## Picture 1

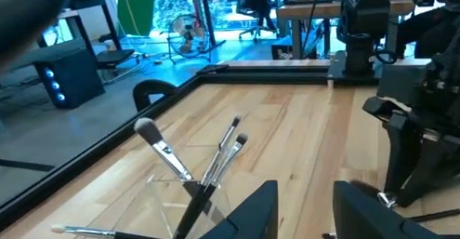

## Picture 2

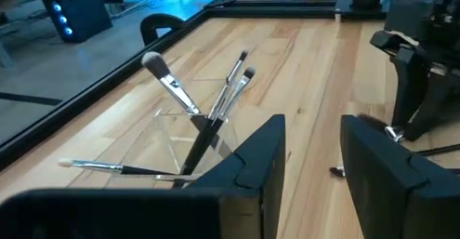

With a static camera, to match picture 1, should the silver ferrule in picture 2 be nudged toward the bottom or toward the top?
toward the bottom
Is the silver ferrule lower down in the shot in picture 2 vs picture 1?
no
